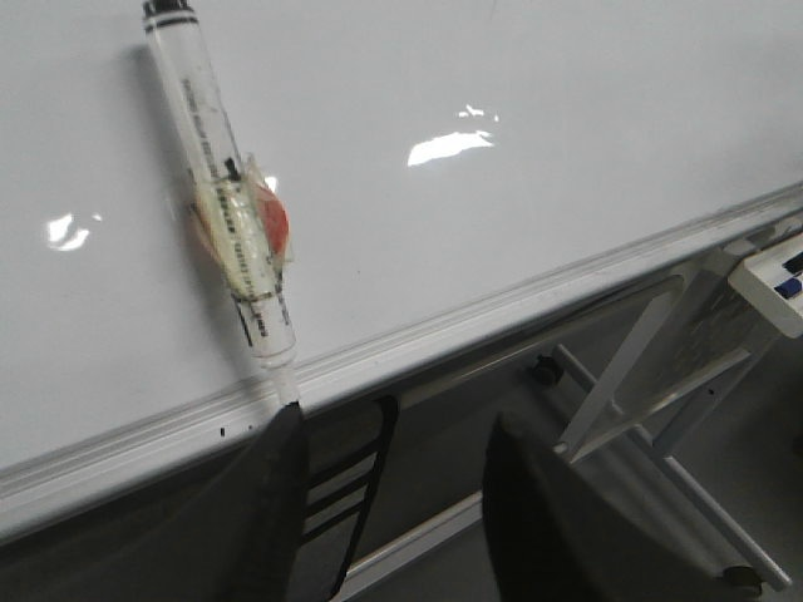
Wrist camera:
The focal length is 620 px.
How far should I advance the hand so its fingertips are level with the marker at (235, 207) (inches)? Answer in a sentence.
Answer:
The remaining forward travel before the fingers are even with the marker at (235, 207) is 3.4 in.
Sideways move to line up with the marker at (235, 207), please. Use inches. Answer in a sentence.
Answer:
Centering the tool tip on the marker at (235, 207) calls for a sideways translation of 1.9 in to the left.
